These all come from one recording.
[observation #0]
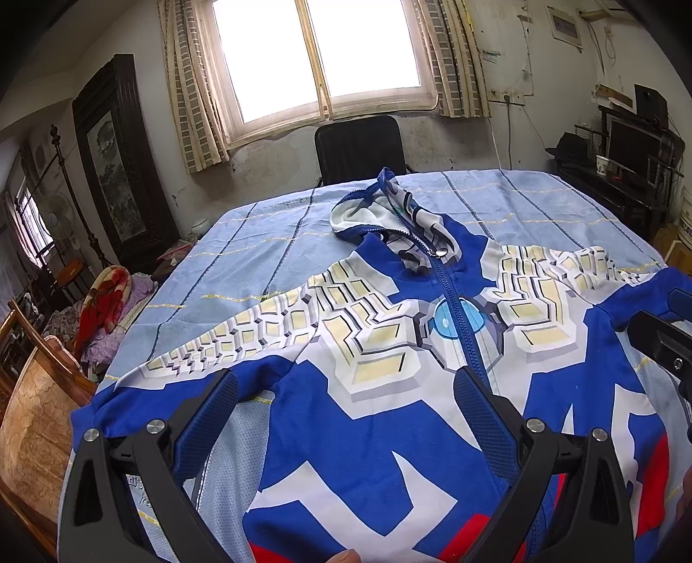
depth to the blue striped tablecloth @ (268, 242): 47.4 cm
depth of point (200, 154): 107.3 cm
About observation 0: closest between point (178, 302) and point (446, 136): point (178, 302)
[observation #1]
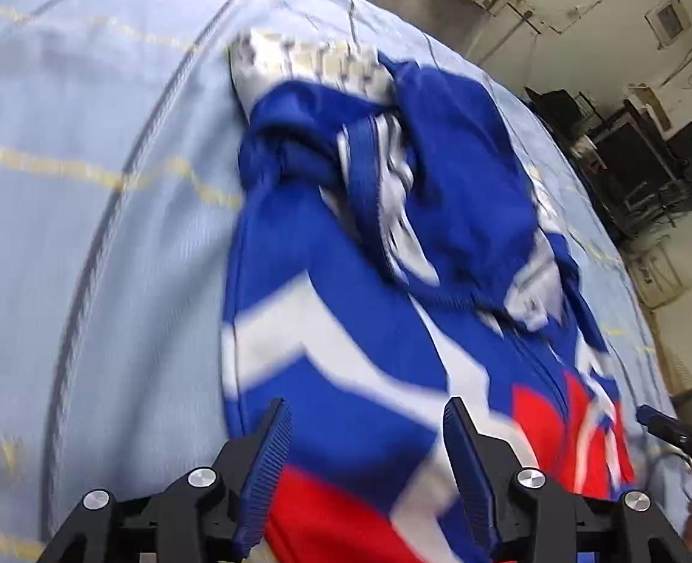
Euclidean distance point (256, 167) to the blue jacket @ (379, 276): 8.3 cm
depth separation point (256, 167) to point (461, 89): 10.9 cm
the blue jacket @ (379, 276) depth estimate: 19.4 cm
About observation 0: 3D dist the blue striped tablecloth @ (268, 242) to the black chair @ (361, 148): 98.1 cm
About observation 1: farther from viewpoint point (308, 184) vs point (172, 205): point (308, 184)
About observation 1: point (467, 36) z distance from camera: 123.2 cm
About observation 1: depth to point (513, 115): 61.4 cm
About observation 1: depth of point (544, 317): 26.2 cm
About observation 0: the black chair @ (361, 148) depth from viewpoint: 118.9 cm
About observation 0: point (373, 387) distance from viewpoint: 21.2 cm
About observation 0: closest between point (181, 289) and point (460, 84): point (181, 289)
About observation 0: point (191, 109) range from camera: 91.9 cm
